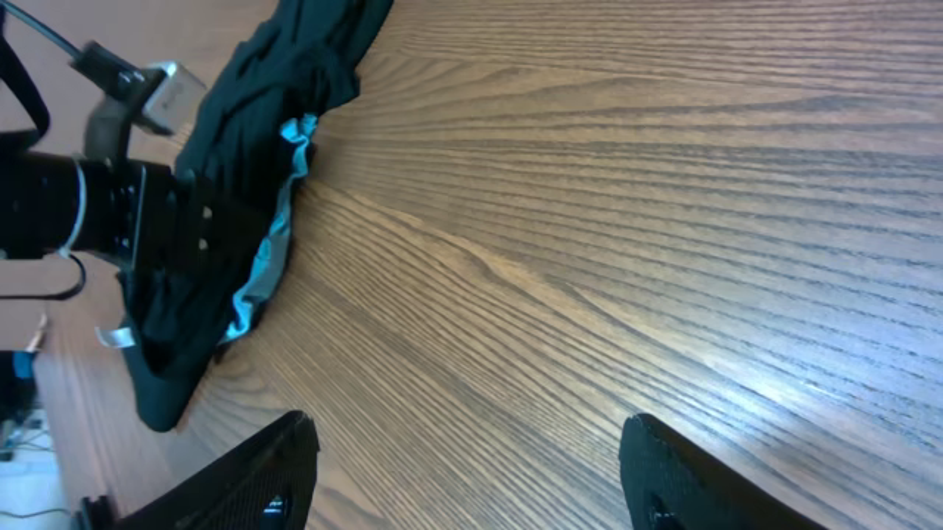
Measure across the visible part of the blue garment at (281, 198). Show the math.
True span ≈ 20.2 cm
Edge pixels: (243, 334), (306, 115)
Span in the image = √((306 - 243)² + (334 - 115)²) = 228 px
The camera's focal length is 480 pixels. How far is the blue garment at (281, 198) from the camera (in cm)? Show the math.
Distance from the camera = focal length · true span / span in the image = 480 · 20.2 / 228 = 42.5 cm
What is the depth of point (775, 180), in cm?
20.7
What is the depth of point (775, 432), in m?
0.181
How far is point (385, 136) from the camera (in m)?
0.376
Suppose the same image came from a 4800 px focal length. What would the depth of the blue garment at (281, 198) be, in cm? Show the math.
Distance from the camera = focal length · true span / span in the image = 4800 · 20.2 / 228 = 425.3 cm
